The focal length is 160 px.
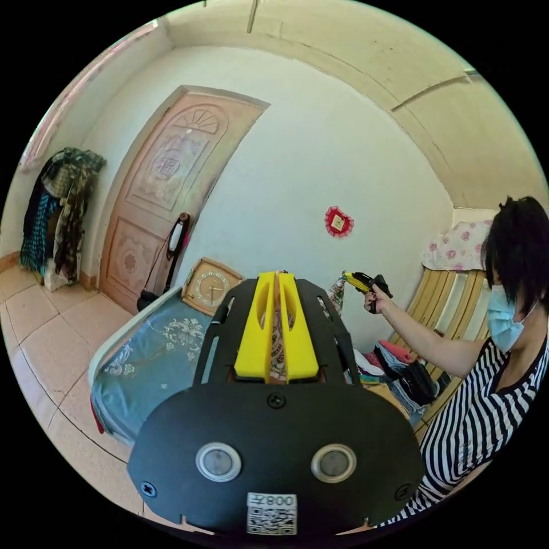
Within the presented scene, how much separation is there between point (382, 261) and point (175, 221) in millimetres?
1933

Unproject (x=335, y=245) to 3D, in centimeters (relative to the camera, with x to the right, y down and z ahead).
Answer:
(51.3, -28.3, 132.5)

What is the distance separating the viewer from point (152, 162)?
33.81 inches

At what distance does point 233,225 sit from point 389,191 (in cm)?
155.4

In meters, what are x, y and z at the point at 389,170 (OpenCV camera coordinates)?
(1.161, -1.105, 1.181)

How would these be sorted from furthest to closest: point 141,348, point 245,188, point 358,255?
point 358,255 → point 245,188 → point 141,348

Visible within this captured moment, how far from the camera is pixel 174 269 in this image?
1.155 m

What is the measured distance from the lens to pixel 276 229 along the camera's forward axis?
1.215 meters

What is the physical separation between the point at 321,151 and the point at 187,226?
1257mm

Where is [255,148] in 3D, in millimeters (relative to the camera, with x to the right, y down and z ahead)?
(-168, -1009, 1009)

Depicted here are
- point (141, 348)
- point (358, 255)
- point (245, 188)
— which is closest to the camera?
point (141, 348)

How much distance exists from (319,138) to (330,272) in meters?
1.199

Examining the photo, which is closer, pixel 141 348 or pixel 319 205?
pixel 141 348

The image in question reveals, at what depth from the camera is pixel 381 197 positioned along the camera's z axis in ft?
4.127

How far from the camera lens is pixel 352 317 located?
59.98 inches

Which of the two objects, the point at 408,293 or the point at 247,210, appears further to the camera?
the point at 408,293

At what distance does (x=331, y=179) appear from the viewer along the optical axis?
116.3cm

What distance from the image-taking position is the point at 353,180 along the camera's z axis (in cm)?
118.4

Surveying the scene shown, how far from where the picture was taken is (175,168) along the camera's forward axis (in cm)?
92.6

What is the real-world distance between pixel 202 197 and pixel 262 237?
1.836 feet

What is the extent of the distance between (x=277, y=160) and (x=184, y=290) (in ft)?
4.027

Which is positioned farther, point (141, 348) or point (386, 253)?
point (386, 253)

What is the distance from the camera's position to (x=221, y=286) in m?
1.159
